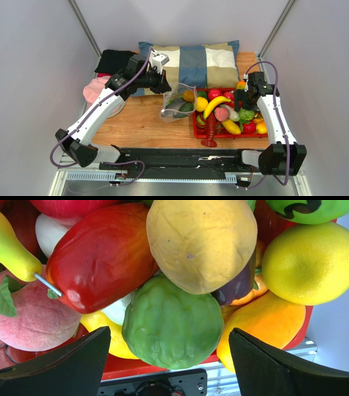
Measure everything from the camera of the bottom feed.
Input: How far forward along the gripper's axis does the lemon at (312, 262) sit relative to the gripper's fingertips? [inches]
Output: Roughly 1.9 inches ahead of the tips.
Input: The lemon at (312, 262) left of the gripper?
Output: no
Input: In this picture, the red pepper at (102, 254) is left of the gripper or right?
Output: left
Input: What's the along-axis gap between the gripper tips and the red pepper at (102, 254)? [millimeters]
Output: 20 millimeters forward.
